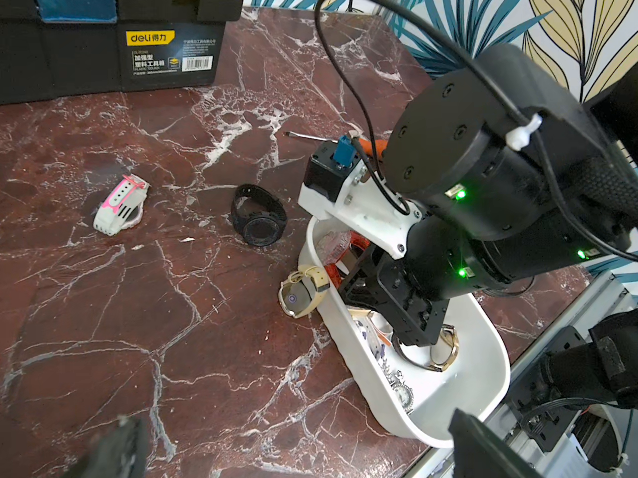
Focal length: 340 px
If the cream-strapped watch @ (302, 291) tows the pink-and-white watch @ (119, 205) behind it, which way is the pair heading in the image, left or right?
Answer: Right
Is the gripper's horizontal pixel coordinate smaller or larger than the pink-and-white watch @ (119, 205)'s, when x is measured from the right edge of the camera image?
Answer: Smaller
